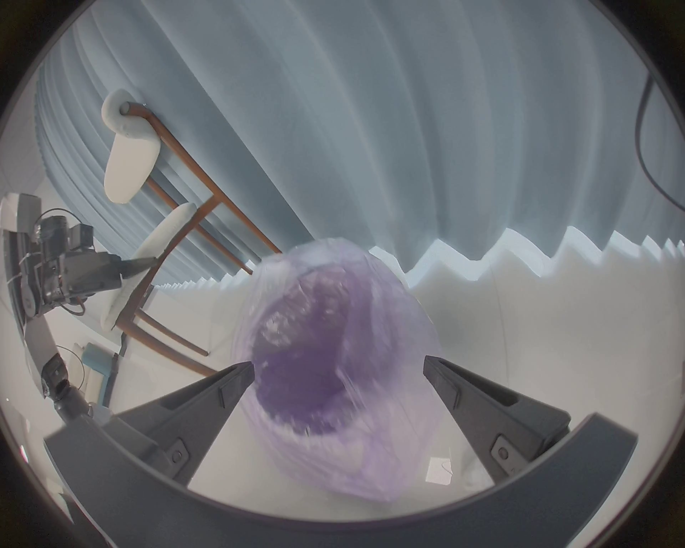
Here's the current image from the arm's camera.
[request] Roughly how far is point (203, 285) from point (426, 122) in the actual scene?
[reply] I'd say 135.1 centimetres.
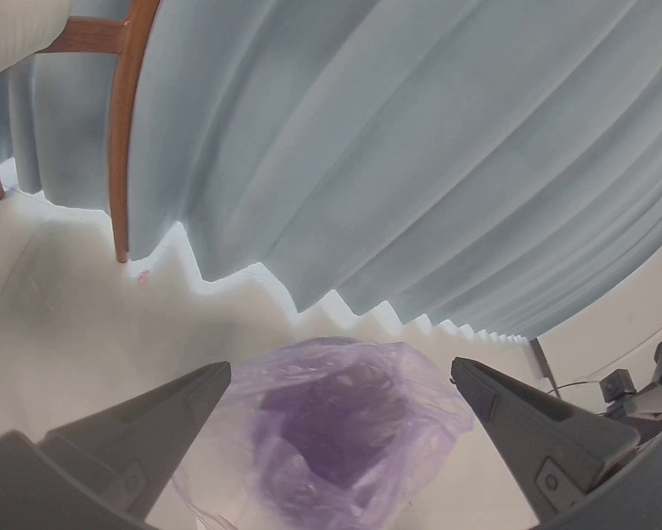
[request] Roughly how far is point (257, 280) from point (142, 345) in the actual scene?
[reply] I'd say 28.0 centimetres.
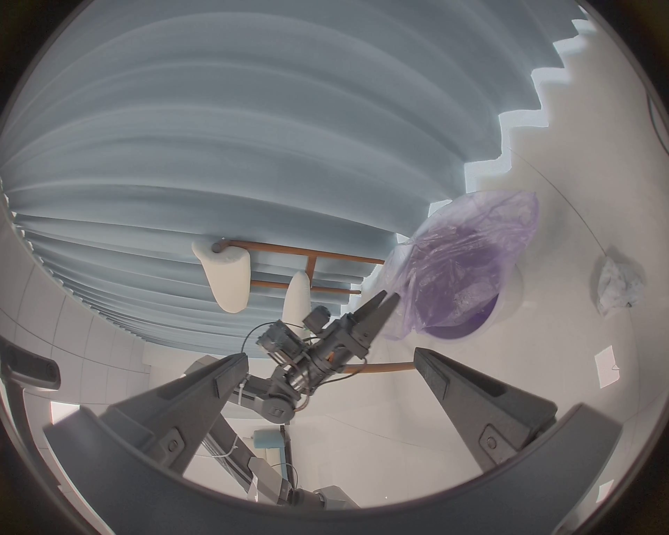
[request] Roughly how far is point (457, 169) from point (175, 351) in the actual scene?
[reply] I'd say 386.8 centimetres.
